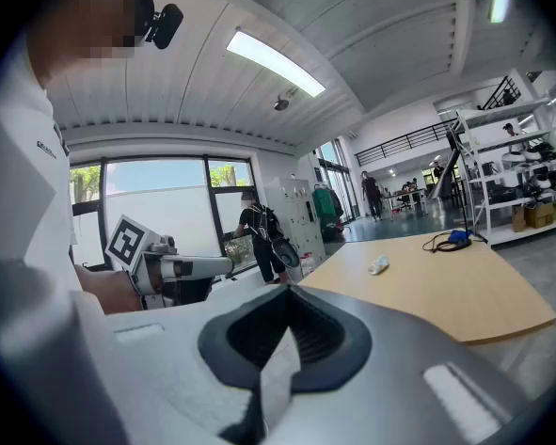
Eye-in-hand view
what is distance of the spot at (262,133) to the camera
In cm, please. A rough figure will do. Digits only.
246
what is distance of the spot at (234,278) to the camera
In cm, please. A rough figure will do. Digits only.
217
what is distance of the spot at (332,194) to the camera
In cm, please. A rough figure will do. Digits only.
340
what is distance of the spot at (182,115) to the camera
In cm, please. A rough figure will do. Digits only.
151
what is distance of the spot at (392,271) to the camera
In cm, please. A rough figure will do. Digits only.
54
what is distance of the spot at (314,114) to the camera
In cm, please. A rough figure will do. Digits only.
208
